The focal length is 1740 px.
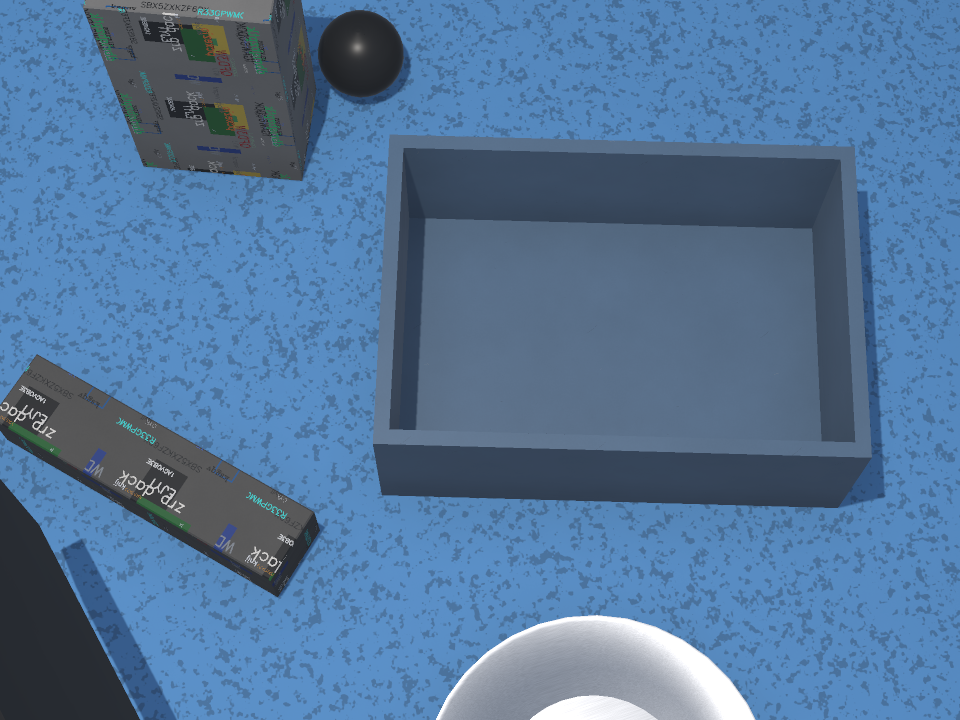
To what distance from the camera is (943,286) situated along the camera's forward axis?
1.011 meters

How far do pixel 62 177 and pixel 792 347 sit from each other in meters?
0.440

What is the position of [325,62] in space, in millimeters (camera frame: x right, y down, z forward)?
(-91, -175, 1023)

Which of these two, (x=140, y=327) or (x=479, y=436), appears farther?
(x=140, y=327)

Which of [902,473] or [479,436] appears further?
[902,473]

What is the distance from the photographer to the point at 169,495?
3.035 feet

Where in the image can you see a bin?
[621,322]

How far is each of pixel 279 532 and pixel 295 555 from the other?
2.1 centimetres

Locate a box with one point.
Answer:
[158,475]

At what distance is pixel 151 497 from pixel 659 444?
27.0 cm

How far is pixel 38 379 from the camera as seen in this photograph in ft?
3.113

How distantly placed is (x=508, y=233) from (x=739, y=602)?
9.90 inches

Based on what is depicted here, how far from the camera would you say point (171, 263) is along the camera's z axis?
39.99 inches

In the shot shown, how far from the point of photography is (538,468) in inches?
35.88

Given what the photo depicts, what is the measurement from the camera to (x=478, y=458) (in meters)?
0.899

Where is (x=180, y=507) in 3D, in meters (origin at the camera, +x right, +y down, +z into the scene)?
(-0.158, 0.078, 0.923)

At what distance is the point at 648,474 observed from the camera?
3.004 ft

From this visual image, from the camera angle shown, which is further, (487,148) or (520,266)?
(520,266)

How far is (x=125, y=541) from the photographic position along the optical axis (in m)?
0.955
